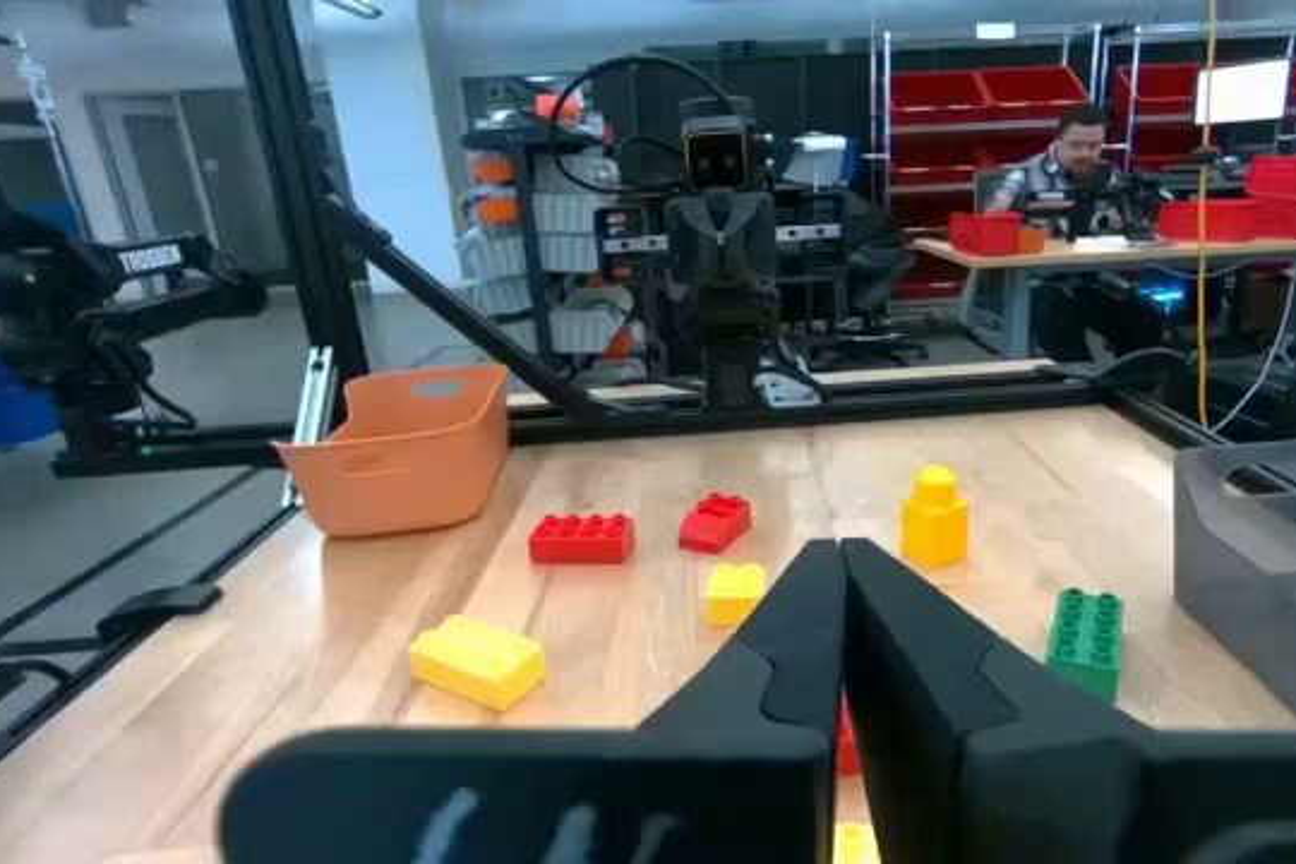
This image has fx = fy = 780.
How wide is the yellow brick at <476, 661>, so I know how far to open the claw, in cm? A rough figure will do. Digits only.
4
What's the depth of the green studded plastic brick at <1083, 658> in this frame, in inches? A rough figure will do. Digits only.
14
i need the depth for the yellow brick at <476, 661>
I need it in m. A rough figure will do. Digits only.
0.38
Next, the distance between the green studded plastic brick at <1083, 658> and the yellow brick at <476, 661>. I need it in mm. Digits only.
289
